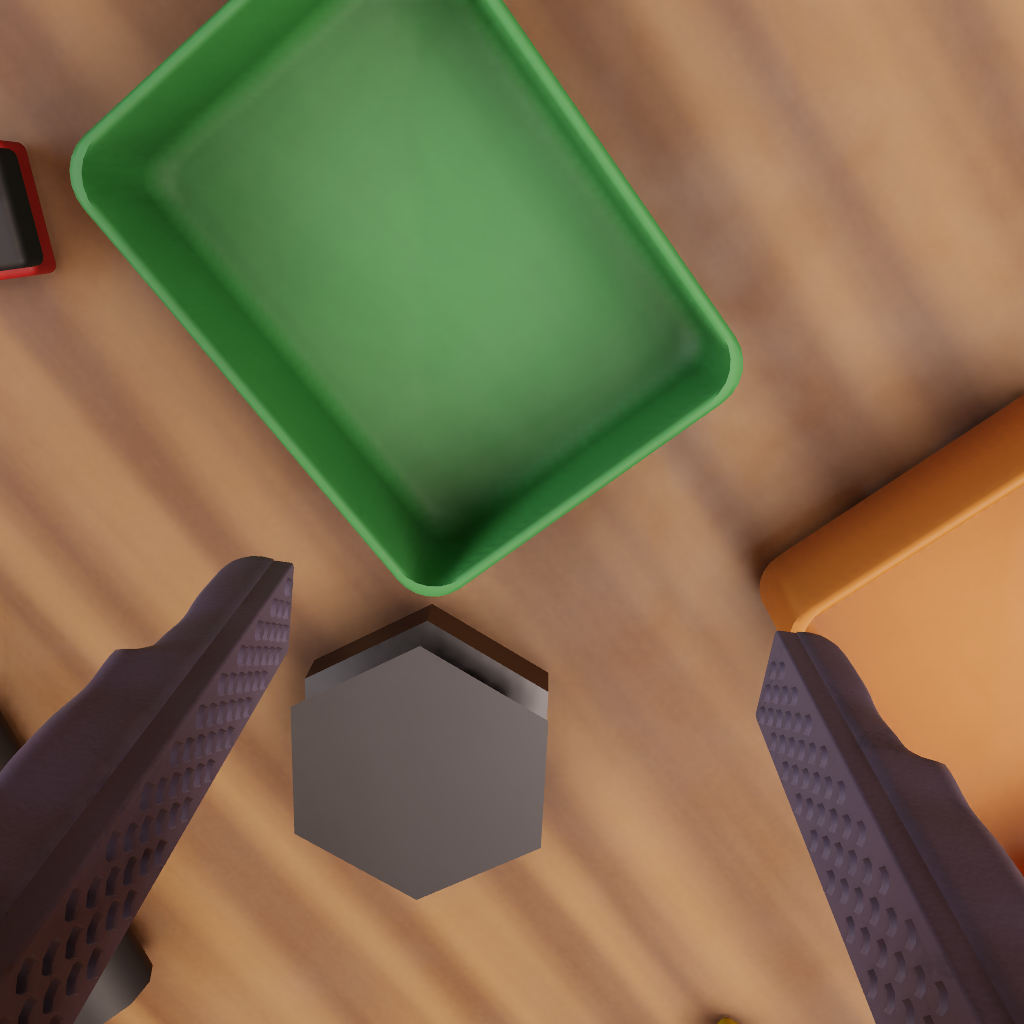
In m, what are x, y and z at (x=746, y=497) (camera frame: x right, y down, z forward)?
(0.060, -0.004, 0.249)

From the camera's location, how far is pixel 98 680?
0.120 metres

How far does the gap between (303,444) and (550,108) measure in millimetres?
91

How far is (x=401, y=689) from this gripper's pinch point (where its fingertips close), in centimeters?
8.3

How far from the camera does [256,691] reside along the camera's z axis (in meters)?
0.149

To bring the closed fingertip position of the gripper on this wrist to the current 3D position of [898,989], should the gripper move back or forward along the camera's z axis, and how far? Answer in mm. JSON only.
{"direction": "back", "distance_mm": 65}

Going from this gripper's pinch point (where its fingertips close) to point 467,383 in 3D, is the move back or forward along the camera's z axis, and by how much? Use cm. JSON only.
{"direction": "forward", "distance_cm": 7.4}

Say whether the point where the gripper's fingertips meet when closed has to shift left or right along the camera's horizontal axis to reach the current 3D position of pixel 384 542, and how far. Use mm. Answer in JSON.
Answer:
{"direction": "left", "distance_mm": 31}

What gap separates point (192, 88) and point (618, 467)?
119 mm

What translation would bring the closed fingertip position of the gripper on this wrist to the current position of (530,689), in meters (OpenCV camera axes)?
(0.002, 0.025, 0.089)

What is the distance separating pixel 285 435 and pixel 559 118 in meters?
0.089

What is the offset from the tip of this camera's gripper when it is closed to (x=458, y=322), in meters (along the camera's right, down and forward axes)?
(-0.016, -0.067, 0.069)

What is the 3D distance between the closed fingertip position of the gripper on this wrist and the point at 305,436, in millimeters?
80

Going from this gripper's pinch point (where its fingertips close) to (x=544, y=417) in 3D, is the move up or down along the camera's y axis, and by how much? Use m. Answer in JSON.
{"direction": "up", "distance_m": 0.045}

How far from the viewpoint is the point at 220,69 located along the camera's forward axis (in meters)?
0.205

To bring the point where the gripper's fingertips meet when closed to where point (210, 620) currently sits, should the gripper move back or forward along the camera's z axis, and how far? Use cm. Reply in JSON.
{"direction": "back", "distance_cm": 2.9}

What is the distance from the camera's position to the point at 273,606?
0.151 meters

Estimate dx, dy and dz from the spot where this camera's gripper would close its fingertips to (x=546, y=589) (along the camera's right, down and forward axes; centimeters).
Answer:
(0.6, -0.1, 9.2)

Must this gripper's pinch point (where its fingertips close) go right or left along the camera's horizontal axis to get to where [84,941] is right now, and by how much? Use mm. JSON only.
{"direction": "left", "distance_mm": 42}

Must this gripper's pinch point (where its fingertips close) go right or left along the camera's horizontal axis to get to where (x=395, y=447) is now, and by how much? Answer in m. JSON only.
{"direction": "left", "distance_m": 0.032}
